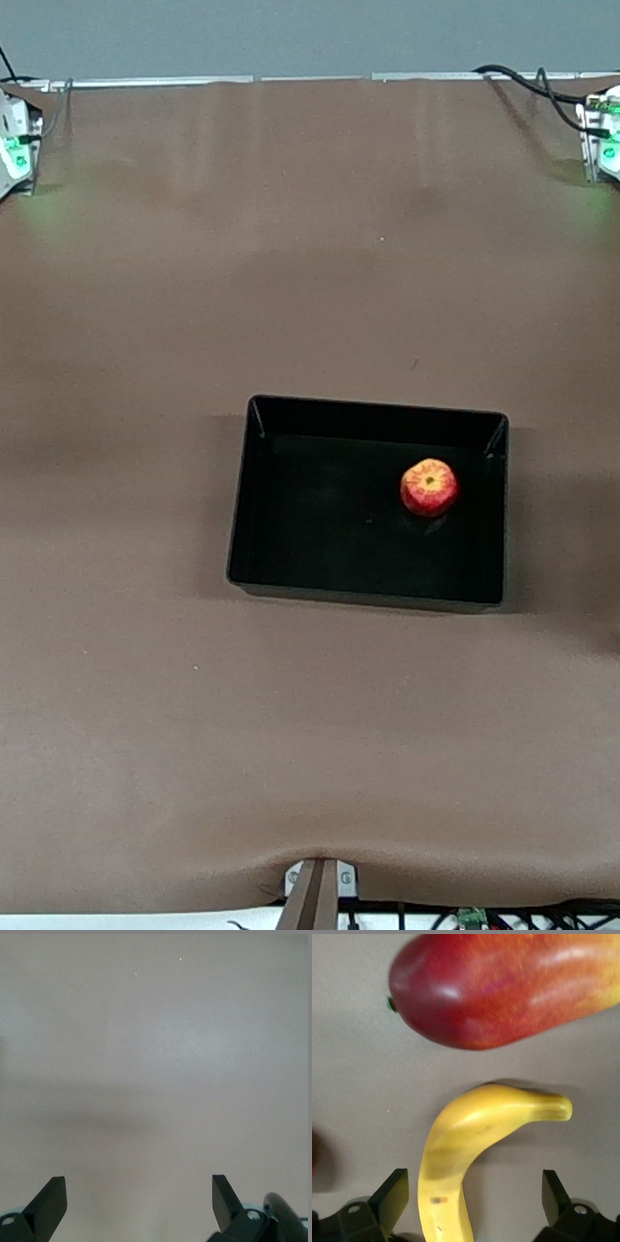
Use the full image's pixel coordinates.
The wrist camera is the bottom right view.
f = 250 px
Right now, the banana at (456, 1159) is 2.2 centimeters from the gripper tips.
